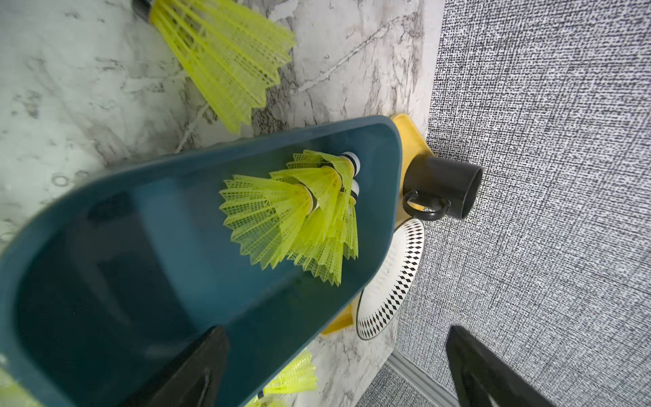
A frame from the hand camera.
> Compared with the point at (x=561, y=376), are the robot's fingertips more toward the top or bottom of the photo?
top
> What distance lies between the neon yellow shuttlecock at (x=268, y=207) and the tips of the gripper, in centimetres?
8.9 centimetres
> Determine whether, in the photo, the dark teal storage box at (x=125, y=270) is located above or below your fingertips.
above
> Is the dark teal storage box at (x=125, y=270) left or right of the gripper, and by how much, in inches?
4.8 inches left
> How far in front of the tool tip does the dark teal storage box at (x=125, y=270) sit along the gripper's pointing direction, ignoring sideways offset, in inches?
1.7 inches
